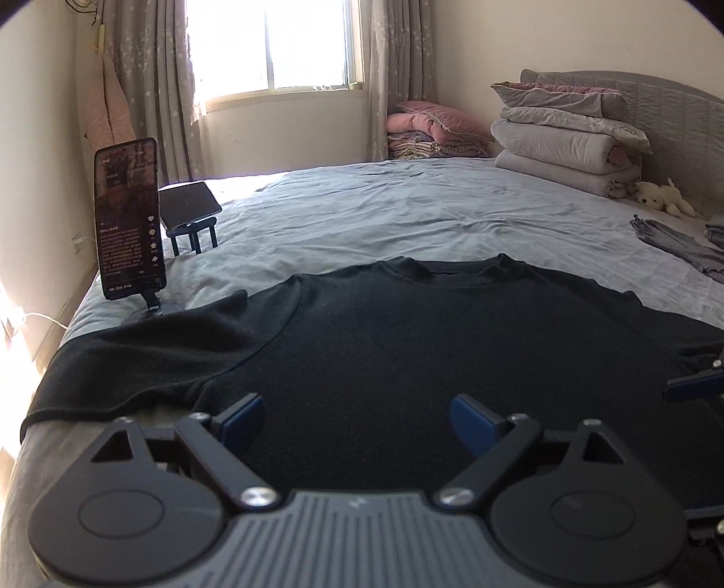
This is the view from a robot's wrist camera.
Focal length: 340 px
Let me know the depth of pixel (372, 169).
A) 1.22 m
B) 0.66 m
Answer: A
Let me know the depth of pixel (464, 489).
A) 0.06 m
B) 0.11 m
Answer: A
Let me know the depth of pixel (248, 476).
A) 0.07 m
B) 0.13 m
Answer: A
